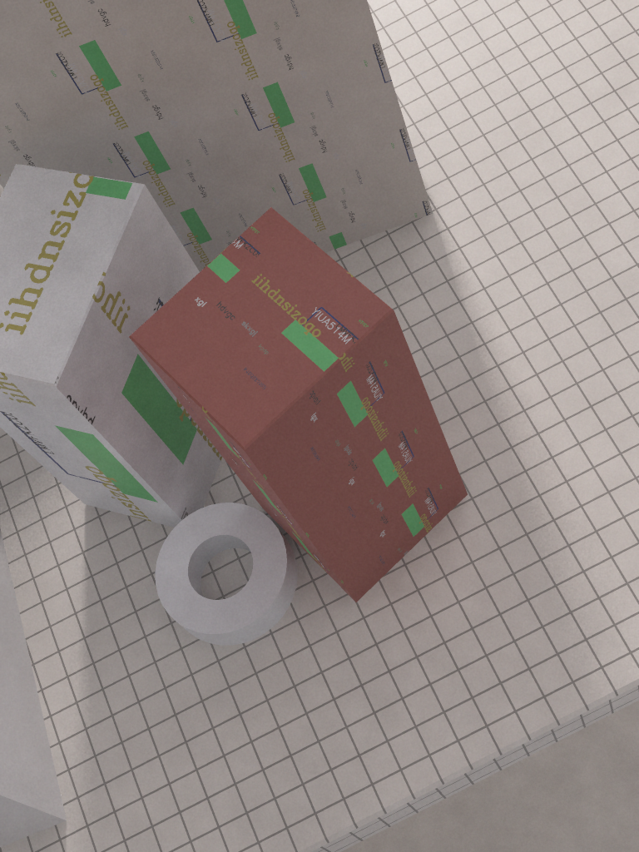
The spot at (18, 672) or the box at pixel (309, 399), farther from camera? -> It's the spot at (18, 672).
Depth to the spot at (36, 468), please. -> About 70.4 cm.
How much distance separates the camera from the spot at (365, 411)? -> Roughly 51.6 cm from the viewpoint.
